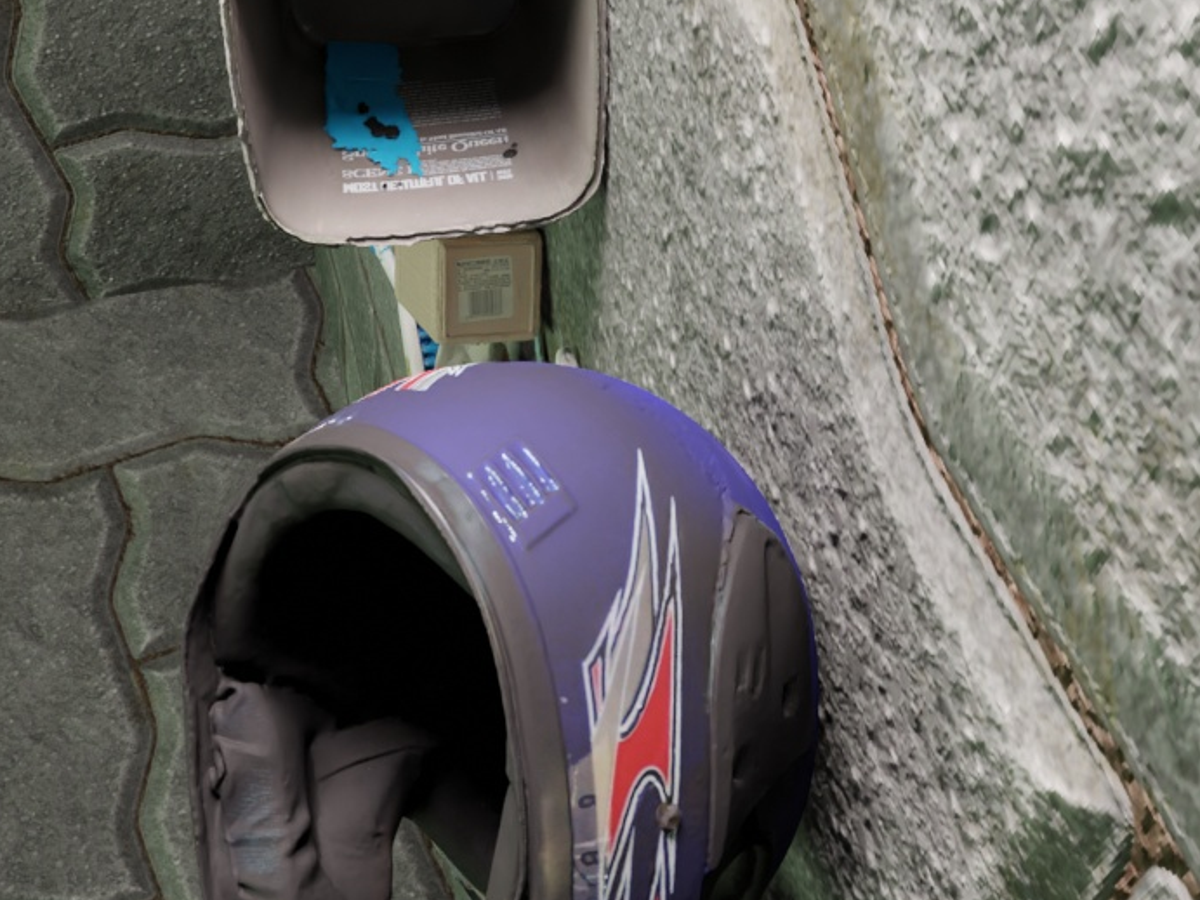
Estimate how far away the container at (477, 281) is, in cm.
114.1
